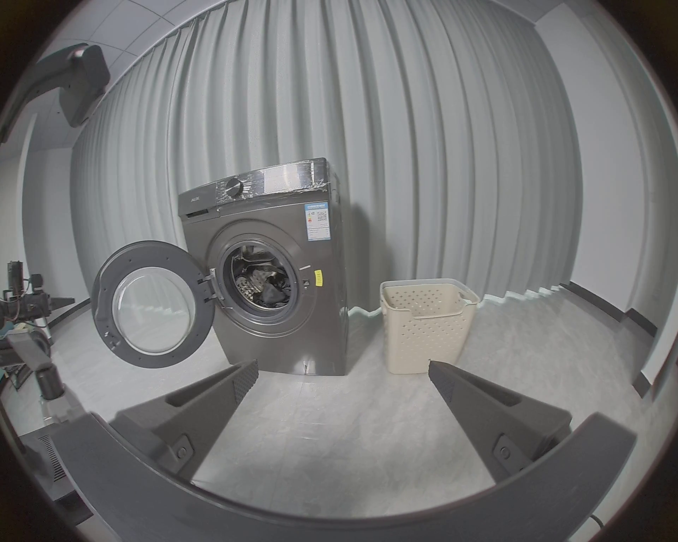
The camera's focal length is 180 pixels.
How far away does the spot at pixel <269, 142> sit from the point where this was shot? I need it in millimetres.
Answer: 903 mm
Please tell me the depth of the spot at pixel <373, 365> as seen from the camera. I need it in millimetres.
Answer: 784 mm
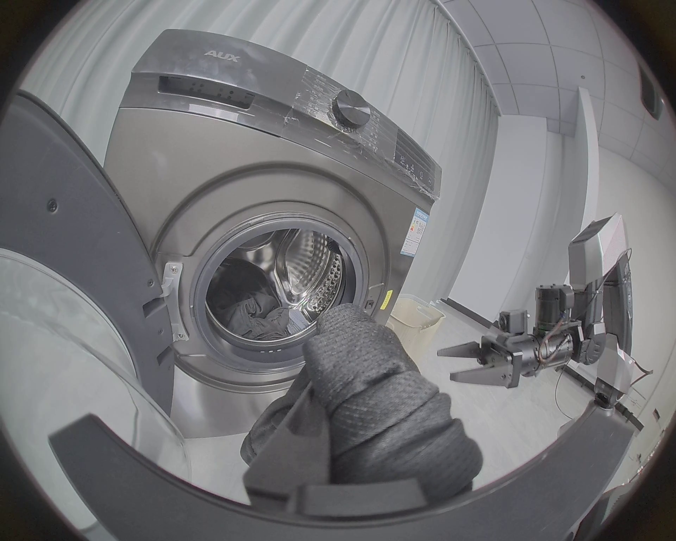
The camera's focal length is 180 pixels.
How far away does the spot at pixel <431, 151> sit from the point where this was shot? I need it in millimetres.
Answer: 1042 mm
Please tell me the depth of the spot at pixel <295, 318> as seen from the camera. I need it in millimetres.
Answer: 565 mm
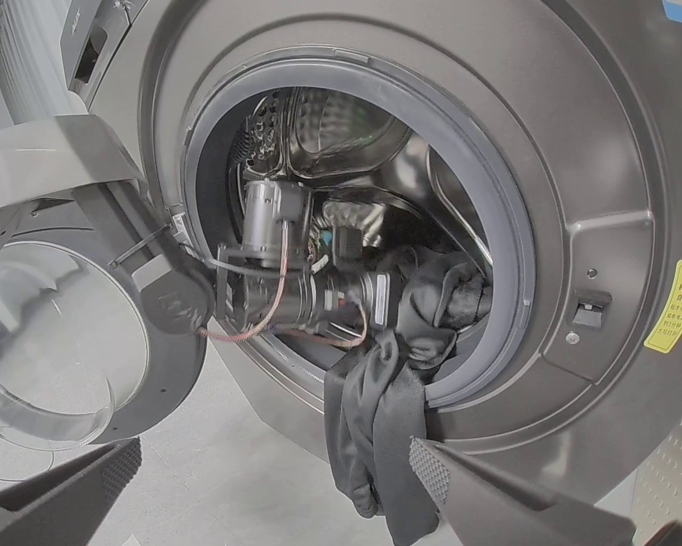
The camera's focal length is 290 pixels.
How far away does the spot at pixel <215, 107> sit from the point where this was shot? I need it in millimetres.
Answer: 184 mm
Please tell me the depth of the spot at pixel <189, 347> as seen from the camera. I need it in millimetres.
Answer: 351 mm
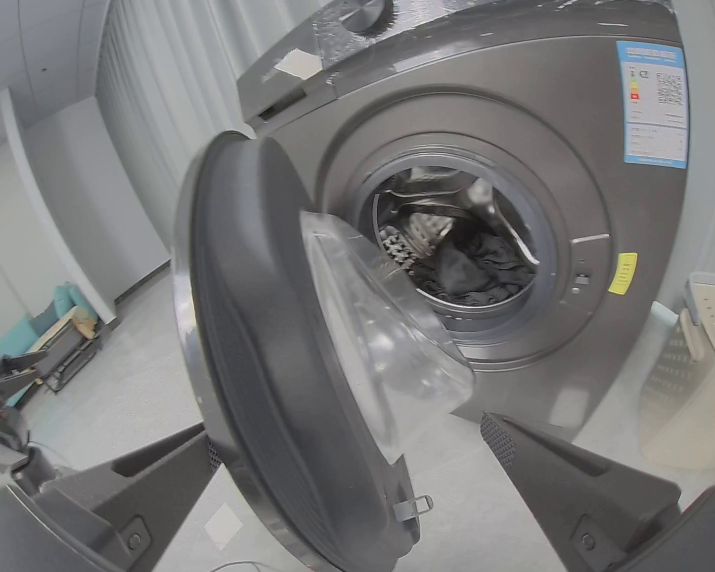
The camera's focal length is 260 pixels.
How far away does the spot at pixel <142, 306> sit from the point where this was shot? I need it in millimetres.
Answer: 2292 mm
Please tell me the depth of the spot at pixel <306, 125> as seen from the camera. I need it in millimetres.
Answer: 332 mm
